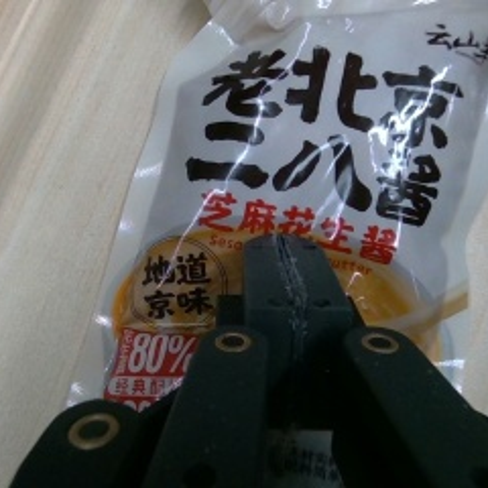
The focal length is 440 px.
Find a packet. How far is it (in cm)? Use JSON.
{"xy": [340, 104], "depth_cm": 10.0}
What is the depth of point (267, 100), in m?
0.103
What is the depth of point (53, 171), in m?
0.121
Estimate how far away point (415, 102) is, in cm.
10.0
